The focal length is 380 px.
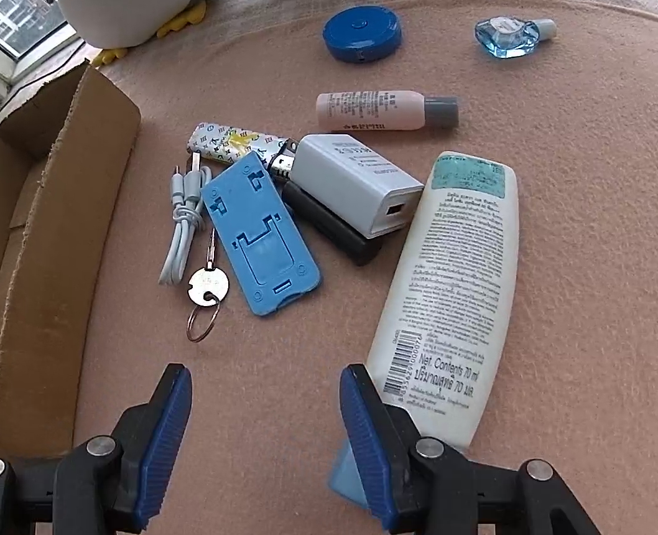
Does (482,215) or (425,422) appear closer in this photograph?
(425,422)

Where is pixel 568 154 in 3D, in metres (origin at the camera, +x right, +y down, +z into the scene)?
(0.120, -0.054, 0.157)

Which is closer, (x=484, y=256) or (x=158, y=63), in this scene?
(x=484, y=256)

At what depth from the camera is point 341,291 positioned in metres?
0.17

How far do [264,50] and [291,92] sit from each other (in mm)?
58

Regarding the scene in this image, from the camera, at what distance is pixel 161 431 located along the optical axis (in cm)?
7.7

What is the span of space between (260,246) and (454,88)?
13.5 cm

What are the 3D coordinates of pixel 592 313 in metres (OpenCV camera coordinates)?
(0.112, 0.018, 0.133)

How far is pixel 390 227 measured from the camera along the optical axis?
15.9 cm

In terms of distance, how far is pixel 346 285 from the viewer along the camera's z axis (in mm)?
167

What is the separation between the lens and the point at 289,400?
15.6cm

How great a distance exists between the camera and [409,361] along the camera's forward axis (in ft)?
0.40

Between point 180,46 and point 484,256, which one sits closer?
point 484,256

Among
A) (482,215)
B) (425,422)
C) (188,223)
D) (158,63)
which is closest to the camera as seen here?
(425,422)

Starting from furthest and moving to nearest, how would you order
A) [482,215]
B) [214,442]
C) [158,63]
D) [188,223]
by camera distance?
[158,63], [188,223], [214,442], [482,215]

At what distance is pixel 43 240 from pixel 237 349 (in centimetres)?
12.1

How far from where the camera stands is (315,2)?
250 mm

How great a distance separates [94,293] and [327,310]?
0.491ft

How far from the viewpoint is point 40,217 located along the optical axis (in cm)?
16.1

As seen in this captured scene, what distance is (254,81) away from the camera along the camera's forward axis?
0.757ft

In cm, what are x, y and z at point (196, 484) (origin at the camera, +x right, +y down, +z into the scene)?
(-5.9, 10.3, 15.2)

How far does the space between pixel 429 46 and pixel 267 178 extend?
0.438ft
